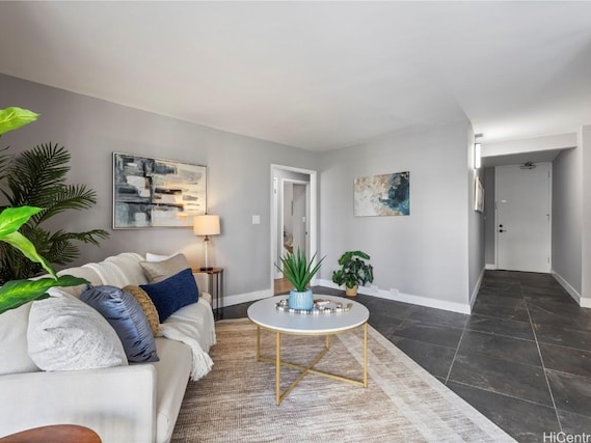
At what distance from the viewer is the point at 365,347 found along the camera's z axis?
194 centimetres

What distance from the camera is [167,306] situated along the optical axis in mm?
2145

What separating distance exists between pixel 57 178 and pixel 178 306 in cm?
150

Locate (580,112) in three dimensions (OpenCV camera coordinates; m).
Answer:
(3.28, -1.26, 3.40)

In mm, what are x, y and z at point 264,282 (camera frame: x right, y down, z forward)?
(-461, 912, 4388)

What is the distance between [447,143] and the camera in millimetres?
3752

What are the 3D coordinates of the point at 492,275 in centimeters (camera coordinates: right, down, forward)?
(402, 110, 601)

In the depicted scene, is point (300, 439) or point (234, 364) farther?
point (234, 364)

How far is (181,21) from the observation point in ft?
5.95

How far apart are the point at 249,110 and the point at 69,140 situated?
68.8 inches

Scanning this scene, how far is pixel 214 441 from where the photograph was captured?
1520mm

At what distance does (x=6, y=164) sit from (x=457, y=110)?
434 centimetres

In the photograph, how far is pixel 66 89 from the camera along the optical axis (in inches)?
108

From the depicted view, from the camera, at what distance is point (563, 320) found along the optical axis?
3.32m

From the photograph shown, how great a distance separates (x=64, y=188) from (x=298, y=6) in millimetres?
2380

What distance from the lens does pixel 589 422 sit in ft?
5.42

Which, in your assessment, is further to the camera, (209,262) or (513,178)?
(513,178)

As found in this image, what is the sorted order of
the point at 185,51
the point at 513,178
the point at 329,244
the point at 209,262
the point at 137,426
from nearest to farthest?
the point at 137,426 → the point at 185,51 → the point at 209,262 → the point at 329,244 → the point at 513,178

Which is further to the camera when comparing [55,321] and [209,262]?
[209,262]

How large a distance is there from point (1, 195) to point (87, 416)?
227cm

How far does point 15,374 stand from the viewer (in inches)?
43.1

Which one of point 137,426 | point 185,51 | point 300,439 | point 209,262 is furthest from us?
point 209,262

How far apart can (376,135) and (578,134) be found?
2.77m
